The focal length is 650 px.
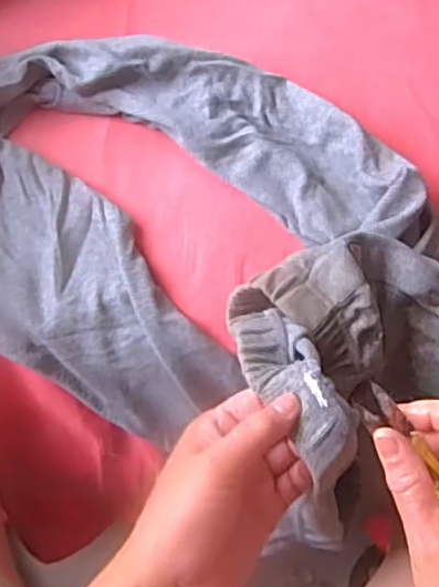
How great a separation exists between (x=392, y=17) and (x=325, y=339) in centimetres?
37.8

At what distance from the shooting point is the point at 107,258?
0.536m

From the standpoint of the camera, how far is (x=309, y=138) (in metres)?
0.573

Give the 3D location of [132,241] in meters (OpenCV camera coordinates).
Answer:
(-0.070, -0.044, 0.530)

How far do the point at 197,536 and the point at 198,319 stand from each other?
20.9 centimetres

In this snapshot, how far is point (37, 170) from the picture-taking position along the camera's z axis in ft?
1.812

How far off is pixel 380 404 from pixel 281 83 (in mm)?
335

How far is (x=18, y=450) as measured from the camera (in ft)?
2.148

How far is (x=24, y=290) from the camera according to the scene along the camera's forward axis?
52.9cm

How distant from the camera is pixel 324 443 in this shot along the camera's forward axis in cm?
36.9

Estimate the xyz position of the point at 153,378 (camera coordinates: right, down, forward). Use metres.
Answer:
(-0.053, 0.065, 0.551)

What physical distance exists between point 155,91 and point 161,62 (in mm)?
26

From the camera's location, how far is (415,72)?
0.610 metres

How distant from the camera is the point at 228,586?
1.199ft

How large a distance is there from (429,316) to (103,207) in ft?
0.898

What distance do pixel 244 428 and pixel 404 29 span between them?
0.465 meters

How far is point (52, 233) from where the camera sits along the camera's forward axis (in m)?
0.535

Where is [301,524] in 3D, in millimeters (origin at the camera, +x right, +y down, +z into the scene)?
(56, 152, 472)
